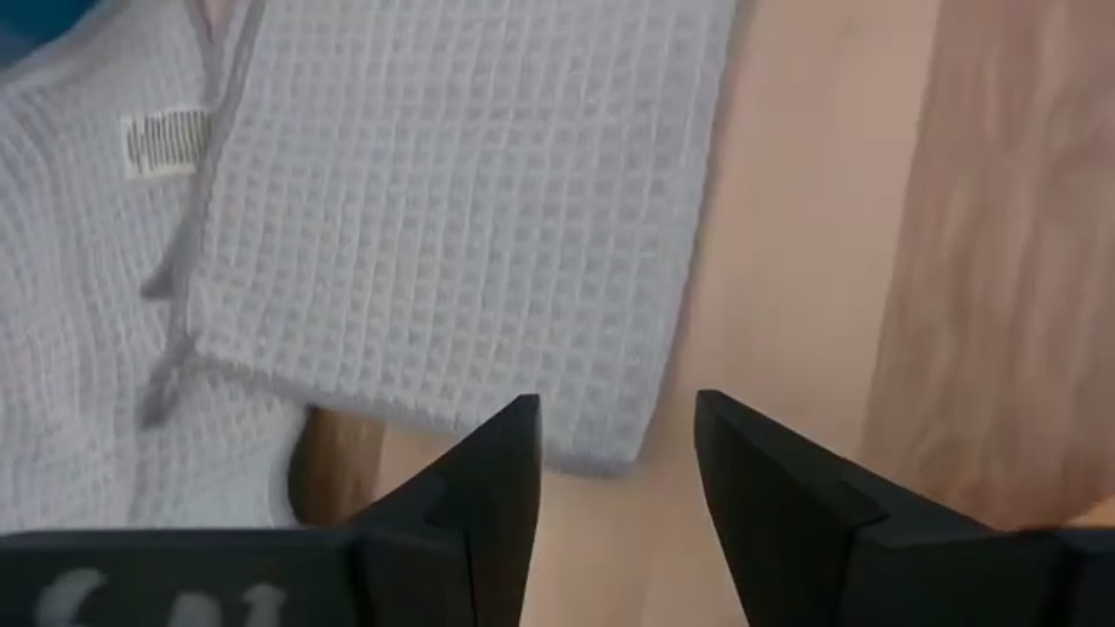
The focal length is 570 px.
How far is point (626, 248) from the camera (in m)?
0.154
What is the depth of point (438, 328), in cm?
17.1
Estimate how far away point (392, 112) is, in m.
0.181
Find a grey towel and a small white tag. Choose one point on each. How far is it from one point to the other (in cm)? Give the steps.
Grey towel: pixel (431, 263), depth ≈ 17.3 cm
Small white tag: pixel (164, 136), depth ≈ 20.8 cm
Difference across the image ≈ 11.9 cm
Depth difference = 20.8 - 17.3 = 3.5 cm
Straight-line distance = sqrt(difference across the image^2 + depth difference^2) = sqrt(11.9^2 + 3.5^2) = 12.4 cm
